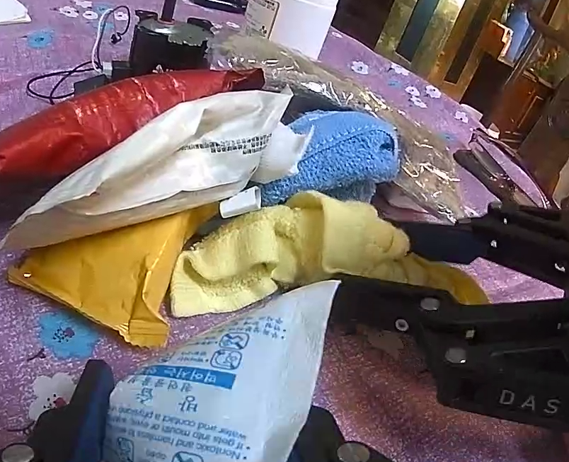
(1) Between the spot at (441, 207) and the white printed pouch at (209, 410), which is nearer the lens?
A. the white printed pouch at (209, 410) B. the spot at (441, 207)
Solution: A
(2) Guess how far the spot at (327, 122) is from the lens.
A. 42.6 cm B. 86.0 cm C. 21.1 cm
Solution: C
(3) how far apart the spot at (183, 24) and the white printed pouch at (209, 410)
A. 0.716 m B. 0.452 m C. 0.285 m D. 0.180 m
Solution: C
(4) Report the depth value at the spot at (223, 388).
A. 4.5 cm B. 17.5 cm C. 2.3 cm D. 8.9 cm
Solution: D
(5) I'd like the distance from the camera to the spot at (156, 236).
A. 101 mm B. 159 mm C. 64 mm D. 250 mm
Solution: B
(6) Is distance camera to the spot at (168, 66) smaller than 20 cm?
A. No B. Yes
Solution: A
